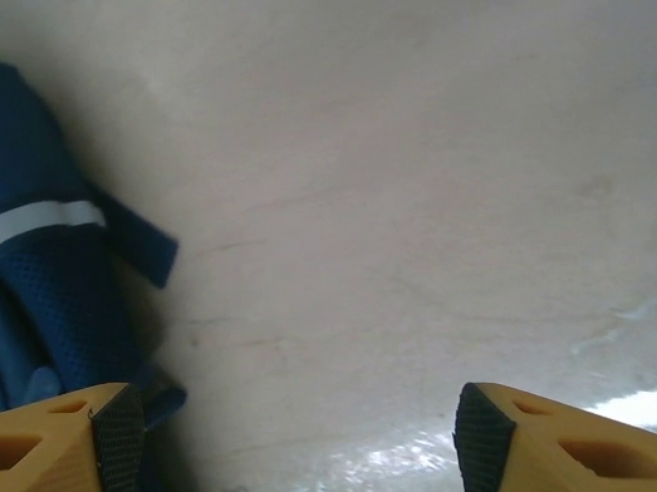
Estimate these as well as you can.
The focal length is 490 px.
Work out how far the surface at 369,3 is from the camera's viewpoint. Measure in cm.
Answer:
Around 17.1 cm
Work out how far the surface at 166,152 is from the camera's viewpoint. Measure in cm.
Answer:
Around 21.8 cm
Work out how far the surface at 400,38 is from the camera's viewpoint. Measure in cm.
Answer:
Around 16.9 cm
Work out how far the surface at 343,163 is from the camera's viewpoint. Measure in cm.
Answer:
Around 18.6 cm
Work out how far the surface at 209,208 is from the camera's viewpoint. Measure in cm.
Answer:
Around 21.4 cm
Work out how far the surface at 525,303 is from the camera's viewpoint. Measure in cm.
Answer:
Around 17.0 cm
